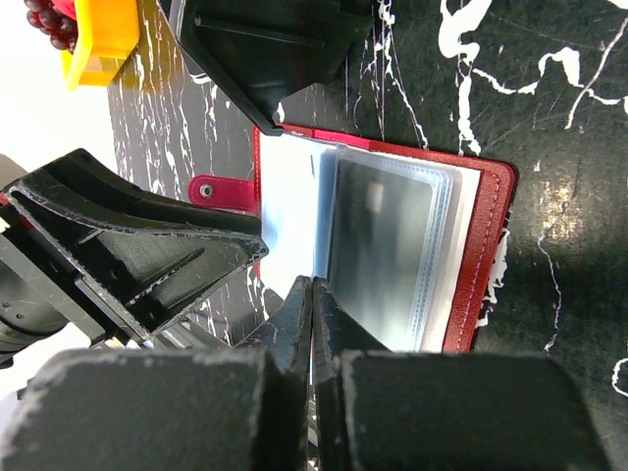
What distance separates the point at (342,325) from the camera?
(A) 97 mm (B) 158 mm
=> A
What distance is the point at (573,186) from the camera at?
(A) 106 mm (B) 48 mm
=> A
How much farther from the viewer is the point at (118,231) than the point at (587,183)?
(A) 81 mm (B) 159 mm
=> A
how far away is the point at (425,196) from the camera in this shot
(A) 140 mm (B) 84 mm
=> A
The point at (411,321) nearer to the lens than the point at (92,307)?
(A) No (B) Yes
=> B
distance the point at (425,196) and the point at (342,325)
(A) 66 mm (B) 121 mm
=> A
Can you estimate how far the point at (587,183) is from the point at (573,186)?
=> 3 mm
